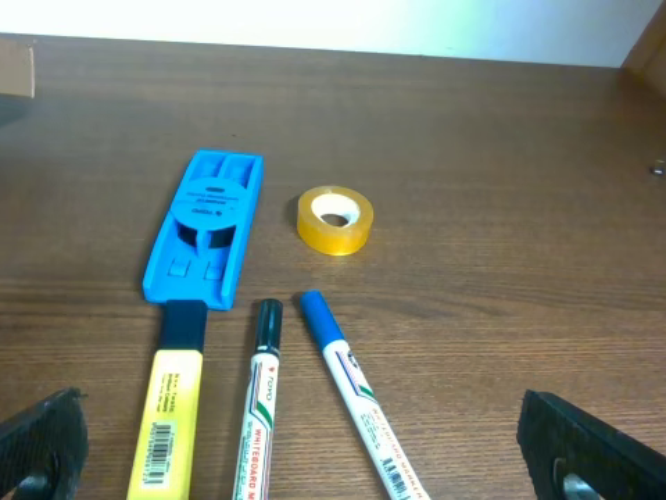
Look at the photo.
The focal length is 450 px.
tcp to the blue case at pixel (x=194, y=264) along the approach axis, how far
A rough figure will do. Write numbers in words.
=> nineteen centimetres
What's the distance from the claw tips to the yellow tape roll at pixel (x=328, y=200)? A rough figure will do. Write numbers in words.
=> twenty-five centimetres
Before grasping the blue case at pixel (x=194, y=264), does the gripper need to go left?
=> yes
